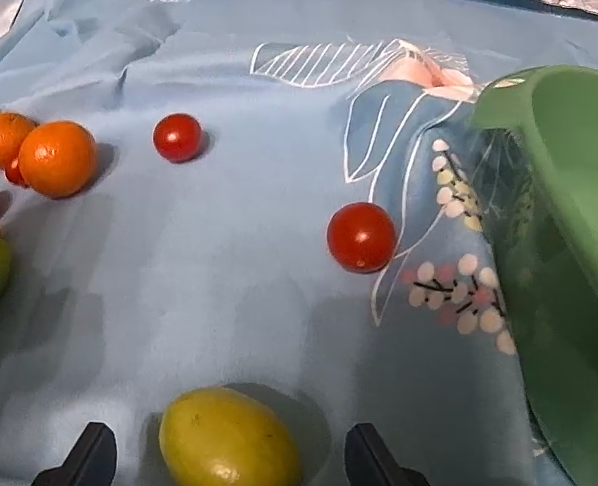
**Which of the two, the surface at (24, 371) or the yellow lemon at (230, 454), is further from the camera?**
the surface at (24, 371)

**I need to know if the surface at (281, 466) is closer than 23 cm to the camera. Reply YES or NO.**
YES

**Where in the image do you see a red tomato, and how far from the camera (in cm)?**
(360, 237), 15 cm

